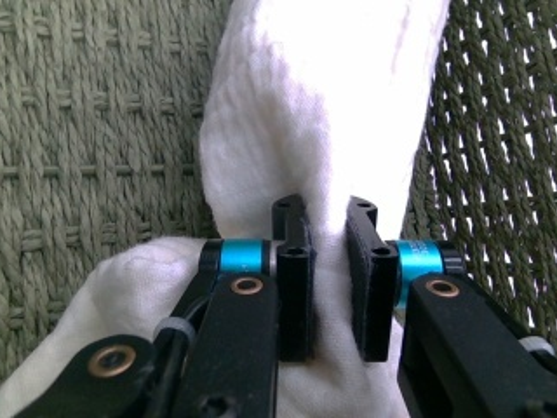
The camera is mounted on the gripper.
[request] Which is closest to the camera between the spot at pixel (556, 267) and the spot at pixel (333, 239)?
[reply] the spot at pixel (333, 239)
[request] Tell me how far it is between the spot at pixel (93, 72) and the spot at pixel (333, 239).
[reply] 10 centimeters
[request] ok so the spot at pixel (103, 54) and the spot at pixel (502, 232), which one is further away from the camera in this shot
[reply] the spot at pixel (502, 232)
[request] At what distance from the camera does the spot at pixel (317, 194) appear?
[reply] 9 centimeters
[request] In the actual world, the spot at pixel (103, 54) is how far from the spot at pixel (317, 194)?
[reply] 9 centimeters
[request] please estimate depth for the spot at pixel (112, 244)
[reply] 12 centimeters
[request] Kindly provide the distance between the spot at pixel (112, 244) and the spot at pixel (502, 232).
[reply] 15 centimeters
[request] What distance separates the spot at pixel (93, 72) from the camera?
[reply] 13 centimeters
